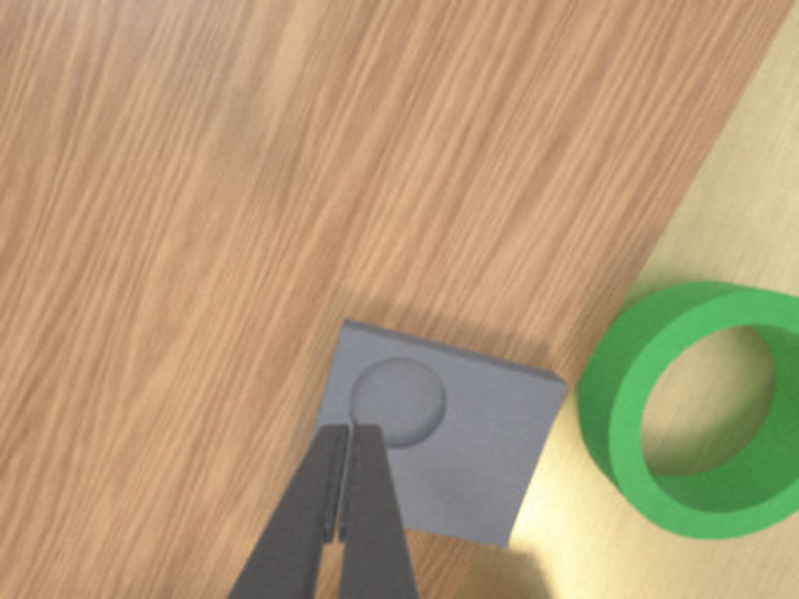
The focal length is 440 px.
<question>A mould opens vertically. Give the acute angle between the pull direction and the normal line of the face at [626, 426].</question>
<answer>0°</answer>
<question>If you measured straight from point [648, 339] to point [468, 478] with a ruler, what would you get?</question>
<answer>3.3in</answer>
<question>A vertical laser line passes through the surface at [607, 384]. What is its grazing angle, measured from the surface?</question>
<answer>0°</answer>
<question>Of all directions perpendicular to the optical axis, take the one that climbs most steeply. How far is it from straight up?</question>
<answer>78°</answer>
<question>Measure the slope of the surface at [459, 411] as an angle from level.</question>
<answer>0°</answer>
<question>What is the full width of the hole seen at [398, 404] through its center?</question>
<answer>1.4in</answer>
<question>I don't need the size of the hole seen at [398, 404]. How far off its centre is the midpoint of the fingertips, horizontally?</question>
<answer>0.8in</answer>
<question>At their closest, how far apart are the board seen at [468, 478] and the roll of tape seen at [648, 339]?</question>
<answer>0.5in</answer>
